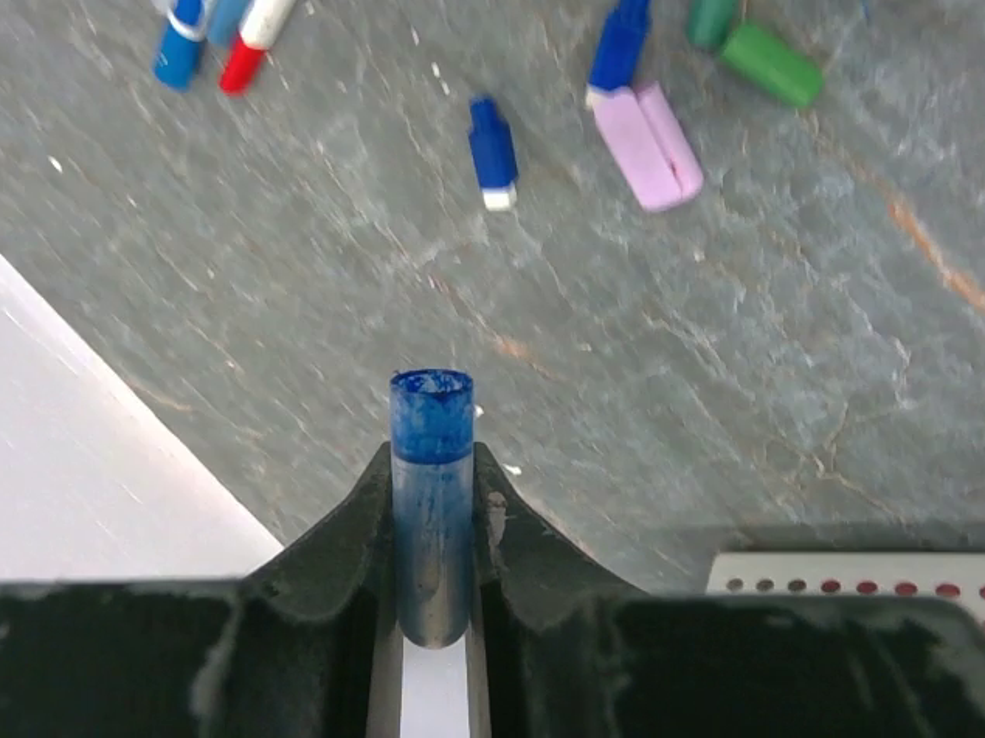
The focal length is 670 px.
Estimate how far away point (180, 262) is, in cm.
40.4
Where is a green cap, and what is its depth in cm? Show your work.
Location: (756, 55)
Edges: (730, 36), (816, 94)
Apparent size = √((816 - 730)² + (94 - 36)²) = 104 px
True size ≈ 3.1 cm
Depth = focal length × true size / apparent size = 670 × 3.1 / 104 = 20.0 cm
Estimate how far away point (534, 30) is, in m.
0.225
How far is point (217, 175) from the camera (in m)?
0.338
